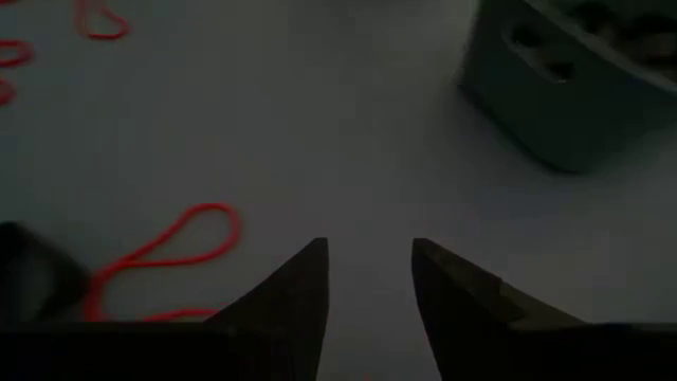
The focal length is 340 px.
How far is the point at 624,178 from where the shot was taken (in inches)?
8.95

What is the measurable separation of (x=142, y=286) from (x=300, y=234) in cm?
7.6

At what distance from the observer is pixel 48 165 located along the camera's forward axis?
0.599 ft

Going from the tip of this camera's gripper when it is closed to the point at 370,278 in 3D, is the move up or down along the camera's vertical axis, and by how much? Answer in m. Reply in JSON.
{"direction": "down", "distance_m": 0.024}

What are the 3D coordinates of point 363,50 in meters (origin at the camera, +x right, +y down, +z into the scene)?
(0.017, -0.113, 0.273)

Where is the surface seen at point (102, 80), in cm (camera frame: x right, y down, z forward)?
(-15.6, -7.2, 22.2)

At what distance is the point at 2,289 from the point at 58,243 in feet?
0.083

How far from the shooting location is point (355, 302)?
0.161 m

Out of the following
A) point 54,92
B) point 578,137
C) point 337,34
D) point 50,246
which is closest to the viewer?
point 50,246

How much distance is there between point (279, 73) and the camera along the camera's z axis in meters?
0.246

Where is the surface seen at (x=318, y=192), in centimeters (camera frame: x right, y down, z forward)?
(-1.3, 0.0, 19.3)

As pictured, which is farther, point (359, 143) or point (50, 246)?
point (359, 143)

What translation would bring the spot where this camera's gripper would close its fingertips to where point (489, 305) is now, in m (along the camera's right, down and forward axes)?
(0.017, 0.002, -0.046)

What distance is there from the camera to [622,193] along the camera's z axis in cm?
22.0

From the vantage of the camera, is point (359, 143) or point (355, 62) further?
point (355, 62)

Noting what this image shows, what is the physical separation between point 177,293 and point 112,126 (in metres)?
0.116

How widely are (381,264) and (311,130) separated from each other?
96 millimetres

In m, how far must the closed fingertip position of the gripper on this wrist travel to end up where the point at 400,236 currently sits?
0.077

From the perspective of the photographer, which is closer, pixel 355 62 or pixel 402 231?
pixel 402 231

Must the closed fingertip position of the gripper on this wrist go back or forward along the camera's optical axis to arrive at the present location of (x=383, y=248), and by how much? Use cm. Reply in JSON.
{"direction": "forward", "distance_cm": 6.9}

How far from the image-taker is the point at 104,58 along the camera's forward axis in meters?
0.234

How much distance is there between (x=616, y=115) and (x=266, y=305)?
0.634 ft

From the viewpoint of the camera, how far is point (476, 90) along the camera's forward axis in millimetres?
240

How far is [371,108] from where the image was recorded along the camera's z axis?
236mm

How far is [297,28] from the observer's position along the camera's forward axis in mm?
279

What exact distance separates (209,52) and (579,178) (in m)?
0.269

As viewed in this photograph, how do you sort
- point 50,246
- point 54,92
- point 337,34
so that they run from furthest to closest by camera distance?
point 337,34 → point 54,92 → point 50,246
